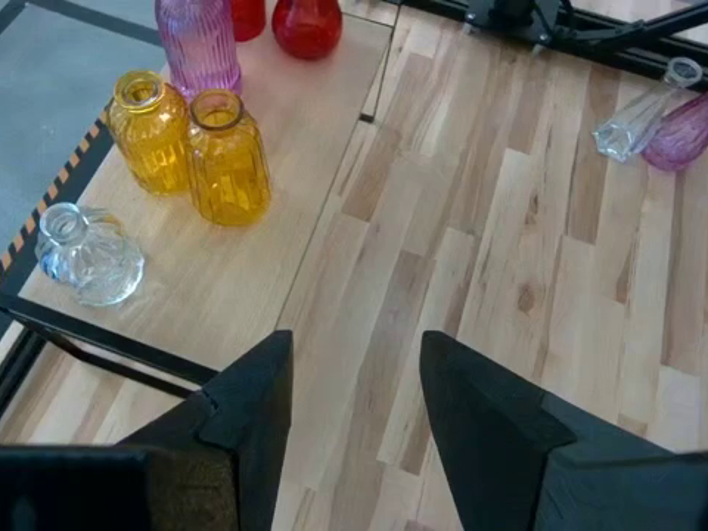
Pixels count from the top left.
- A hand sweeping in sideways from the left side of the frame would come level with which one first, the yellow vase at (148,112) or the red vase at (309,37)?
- The yellow vase.
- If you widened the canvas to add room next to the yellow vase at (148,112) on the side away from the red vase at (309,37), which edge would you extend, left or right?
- Left.
